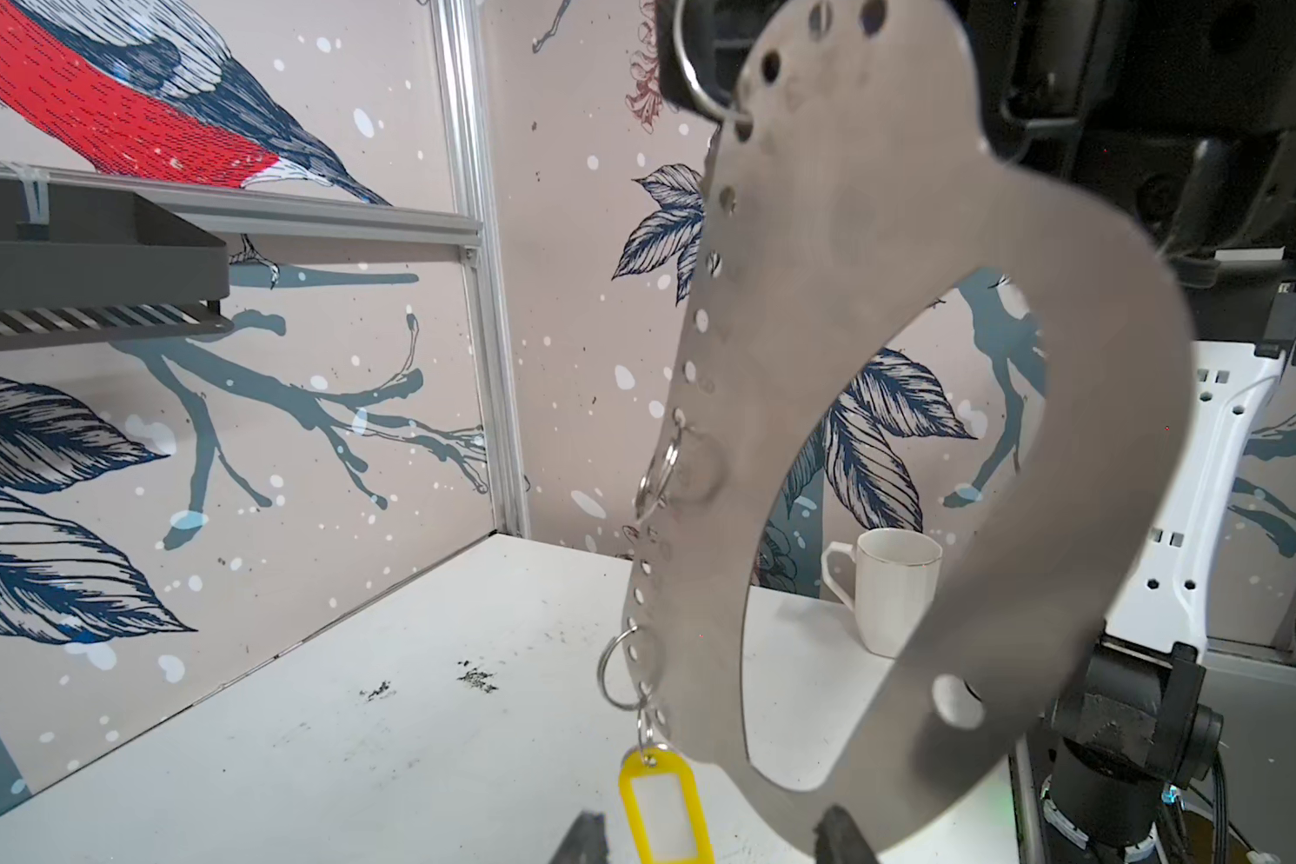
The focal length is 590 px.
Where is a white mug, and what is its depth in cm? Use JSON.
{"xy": [887, 585], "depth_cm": 59.0}
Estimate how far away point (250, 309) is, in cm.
60.0
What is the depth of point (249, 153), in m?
0.579
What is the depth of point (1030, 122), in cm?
11.1
